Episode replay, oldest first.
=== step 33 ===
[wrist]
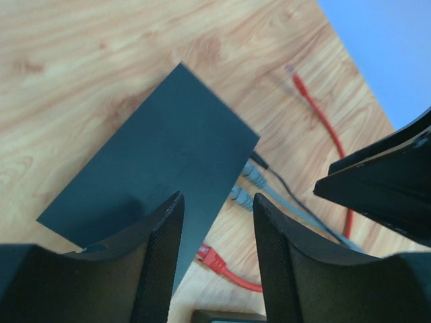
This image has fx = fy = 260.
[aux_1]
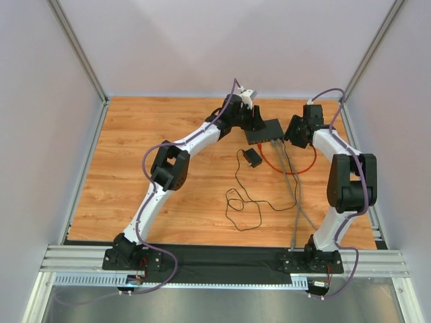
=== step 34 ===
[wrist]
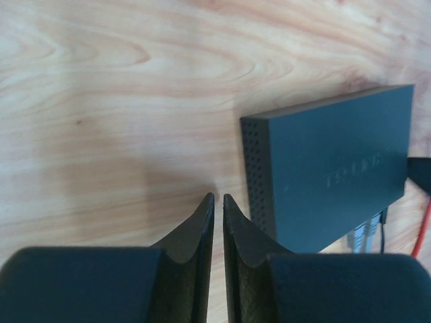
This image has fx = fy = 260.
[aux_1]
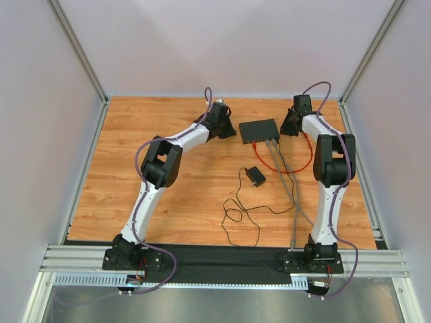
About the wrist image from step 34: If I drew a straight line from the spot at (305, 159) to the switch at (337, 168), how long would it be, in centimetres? 3.4 centimetres
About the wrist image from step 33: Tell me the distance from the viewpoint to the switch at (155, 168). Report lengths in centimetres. 19.1 centimetres
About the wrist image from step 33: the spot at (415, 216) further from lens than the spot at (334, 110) no
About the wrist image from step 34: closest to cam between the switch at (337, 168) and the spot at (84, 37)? the spot at (84, 37)
